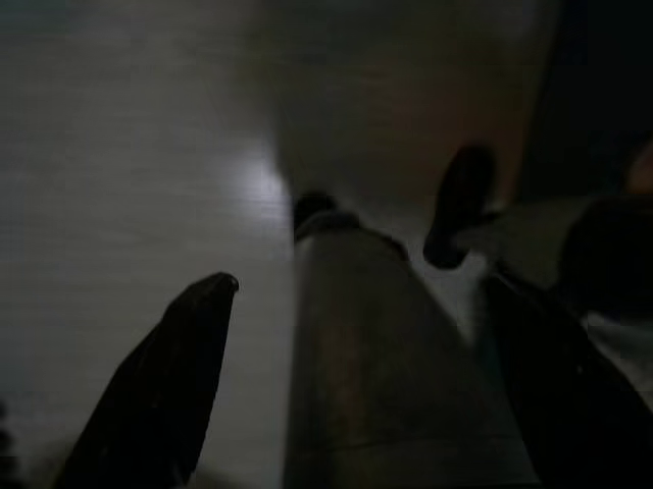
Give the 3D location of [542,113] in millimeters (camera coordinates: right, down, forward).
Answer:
(277, -169, 538)

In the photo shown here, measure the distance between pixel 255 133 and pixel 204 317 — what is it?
471mm

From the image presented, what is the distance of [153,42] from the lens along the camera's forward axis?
0.487 m

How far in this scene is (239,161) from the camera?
1.777 ft

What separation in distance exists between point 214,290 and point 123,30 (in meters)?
0.503

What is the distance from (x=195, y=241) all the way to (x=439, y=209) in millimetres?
333

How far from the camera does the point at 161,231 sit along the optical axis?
559 mm

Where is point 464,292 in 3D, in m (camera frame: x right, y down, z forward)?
(0.204, 0.074, 0.627)

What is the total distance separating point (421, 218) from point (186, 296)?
0.524 meters

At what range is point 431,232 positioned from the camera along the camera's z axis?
23.04 inches

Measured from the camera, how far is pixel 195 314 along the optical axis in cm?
8.7

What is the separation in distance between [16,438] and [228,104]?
0.657 meters

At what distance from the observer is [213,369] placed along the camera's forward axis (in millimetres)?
94

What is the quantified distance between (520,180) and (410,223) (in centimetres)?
16.2

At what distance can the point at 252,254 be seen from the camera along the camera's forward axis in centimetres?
57.5

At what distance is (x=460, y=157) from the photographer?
55.4 cm

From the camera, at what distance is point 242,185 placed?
21.76 inches

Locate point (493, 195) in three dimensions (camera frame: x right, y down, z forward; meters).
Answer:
(0.231, -0.068, 0.584)
